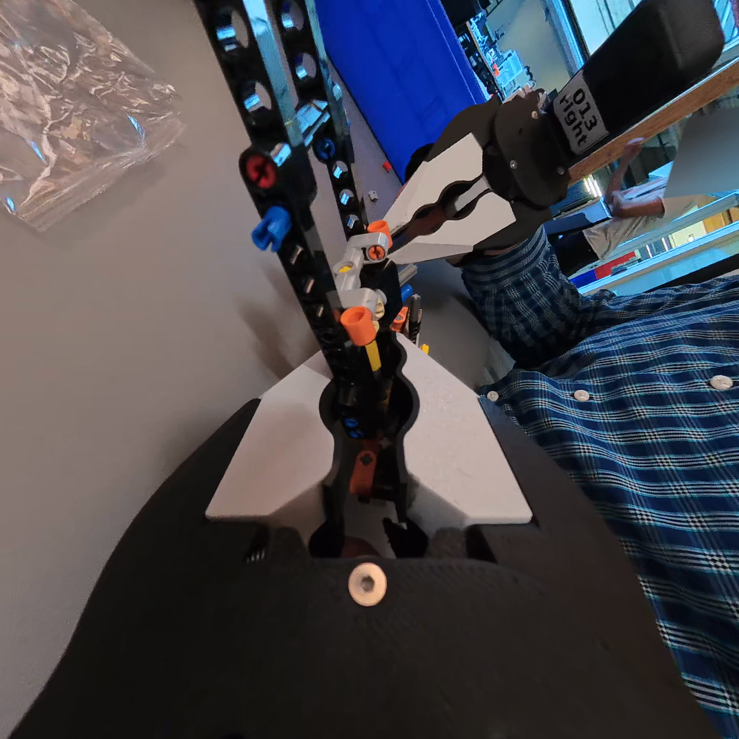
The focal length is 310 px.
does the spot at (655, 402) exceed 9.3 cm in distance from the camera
Yes
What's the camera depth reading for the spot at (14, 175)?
Looks like 10.3 cm.
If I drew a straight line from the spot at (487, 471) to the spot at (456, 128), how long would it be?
They're about 21.8 cm apart.
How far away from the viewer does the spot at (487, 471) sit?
7.2 cm or so.
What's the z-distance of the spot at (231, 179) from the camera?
That's 17.6 cm.
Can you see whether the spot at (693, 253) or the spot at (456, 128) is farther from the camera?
The spot at (693, 253), it's more distant.
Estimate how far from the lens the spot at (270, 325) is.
It's 16.2 cm away.
